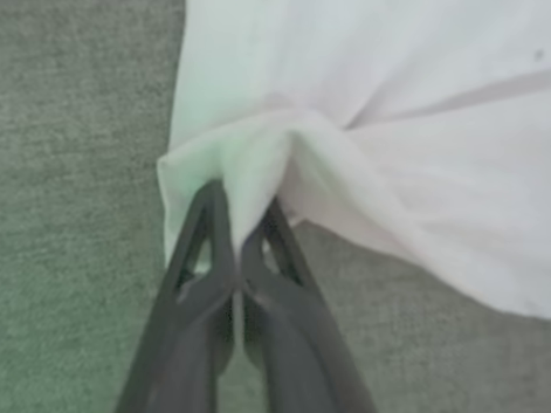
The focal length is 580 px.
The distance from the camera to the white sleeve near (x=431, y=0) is 109mm.
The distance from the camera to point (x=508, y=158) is 120mm.
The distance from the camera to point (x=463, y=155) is 118mm.
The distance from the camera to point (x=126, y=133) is 106mm.
